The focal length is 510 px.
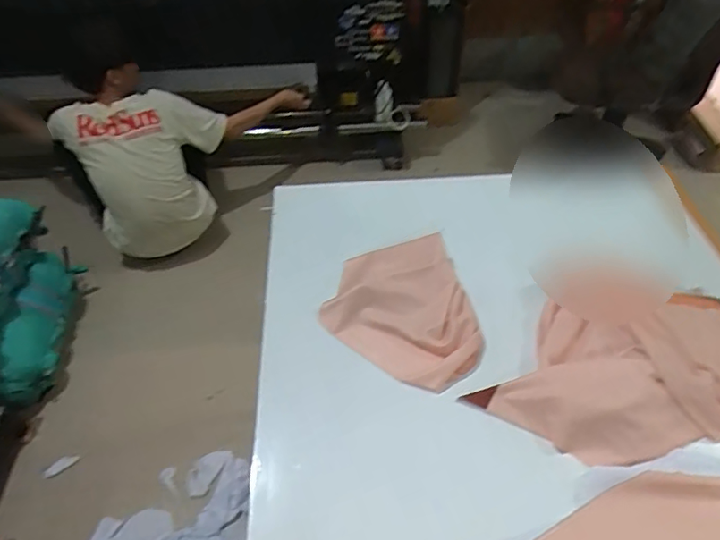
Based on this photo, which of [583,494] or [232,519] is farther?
[232,519]

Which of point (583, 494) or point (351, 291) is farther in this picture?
point (351, 291)

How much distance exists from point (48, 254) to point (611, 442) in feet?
6.246

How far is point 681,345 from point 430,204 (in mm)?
504

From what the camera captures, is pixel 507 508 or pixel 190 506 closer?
pixel 507 508

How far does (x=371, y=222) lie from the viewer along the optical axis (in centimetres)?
106.9

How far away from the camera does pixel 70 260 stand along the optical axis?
6.315 feet

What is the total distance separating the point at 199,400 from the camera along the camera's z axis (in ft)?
5.535

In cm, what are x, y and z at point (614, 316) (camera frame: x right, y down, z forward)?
(35.7, 6.4, 72.1)

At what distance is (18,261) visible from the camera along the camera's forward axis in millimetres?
1750

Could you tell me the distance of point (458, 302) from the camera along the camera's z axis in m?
0.781

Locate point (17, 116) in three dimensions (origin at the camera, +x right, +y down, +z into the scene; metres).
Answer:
(-1.445, -0.648, 2.169)

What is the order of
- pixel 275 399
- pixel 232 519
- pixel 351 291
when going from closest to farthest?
pixel 275 399, pixel 351 291, pixel 232 519

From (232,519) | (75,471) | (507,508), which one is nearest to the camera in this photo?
(507,508)

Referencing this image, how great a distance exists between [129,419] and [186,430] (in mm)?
194

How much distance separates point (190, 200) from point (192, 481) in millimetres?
990

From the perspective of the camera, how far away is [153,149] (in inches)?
74.32

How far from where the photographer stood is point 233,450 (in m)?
1.574

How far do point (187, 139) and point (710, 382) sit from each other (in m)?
1.742

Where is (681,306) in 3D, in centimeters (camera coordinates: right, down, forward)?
(45.2, 5.1, 72.4)

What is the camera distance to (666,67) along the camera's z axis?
6.027ft

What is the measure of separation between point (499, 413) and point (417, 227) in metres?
0.457

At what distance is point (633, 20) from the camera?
85.22 inches
